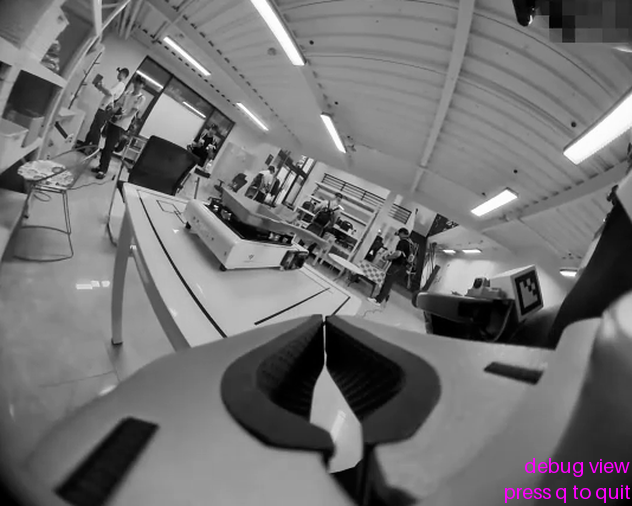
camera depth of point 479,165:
1.8 m.
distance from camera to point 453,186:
2.8 m.
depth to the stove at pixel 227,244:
0.4 m.
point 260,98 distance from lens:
3.3 m.
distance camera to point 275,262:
0.5 m.
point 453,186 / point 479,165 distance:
1.0 m.
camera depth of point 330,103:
2.4 m.
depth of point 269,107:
3.5 m.
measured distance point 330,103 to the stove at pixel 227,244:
3.3 m.
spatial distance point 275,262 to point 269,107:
4.8 m.
